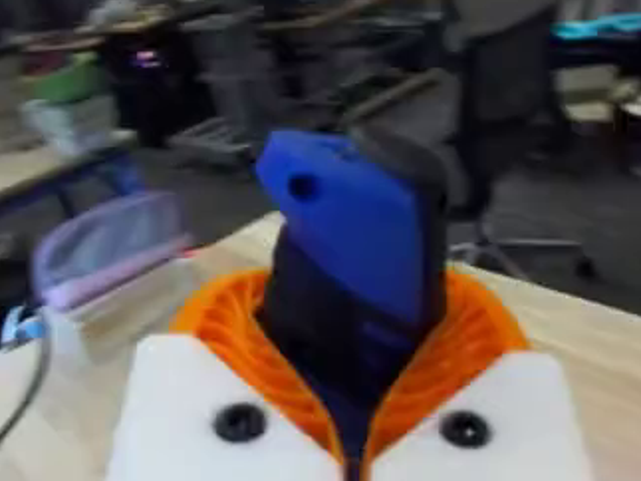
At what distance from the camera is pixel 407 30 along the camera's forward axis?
4.638 m

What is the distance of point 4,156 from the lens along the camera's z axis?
2363mm

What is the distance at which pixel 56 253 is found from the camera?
37.16 inches

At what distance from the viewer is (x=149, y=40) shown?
15.280 ft

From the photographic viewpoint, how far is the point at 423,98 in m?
4.406

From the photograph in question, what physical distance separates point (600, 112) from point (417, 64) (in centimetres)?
168.4

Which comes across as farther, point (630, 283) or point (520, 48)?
point (630, 283)

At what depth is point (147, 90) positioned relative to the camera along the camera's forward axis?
4.800 m

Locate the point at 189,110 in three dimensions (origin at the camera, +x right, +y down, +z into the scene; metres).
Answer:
(-0.871, -0.870, 4.848)

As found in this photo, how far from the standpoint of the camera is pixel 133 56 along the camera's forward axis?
15.432 ft

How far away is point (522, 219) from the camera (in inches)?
117.71

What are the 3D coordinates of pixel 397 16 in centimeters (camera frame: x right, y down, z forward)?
(50.1, -144.7, 465.8)

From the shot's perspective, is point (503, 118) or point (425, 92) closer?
point (503, 118)

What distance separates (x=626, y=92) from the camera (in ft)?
10.531

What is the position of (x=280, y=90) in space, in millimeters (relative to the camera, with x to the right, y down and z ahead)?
(-248, -943, 4549)

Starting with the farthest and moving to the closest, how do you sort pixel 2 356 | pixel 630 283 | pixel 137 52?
pixel 137 52, pixel 630 283, pixel 2 356

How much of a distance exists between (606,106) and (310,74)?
1.945 metres

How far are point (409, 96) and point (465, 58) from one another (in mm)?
2759

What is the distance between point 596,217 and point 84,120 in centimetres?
195.3

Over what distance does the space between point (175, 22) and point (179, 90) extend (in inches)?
20.81

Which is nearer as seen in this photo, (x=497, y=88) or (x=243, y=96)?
(x=497, y=88)

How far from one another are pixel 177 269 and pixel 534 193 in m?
2.423

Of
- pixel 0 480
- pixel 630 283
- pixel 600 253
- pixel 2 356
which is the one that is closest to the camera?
pixel 0 480
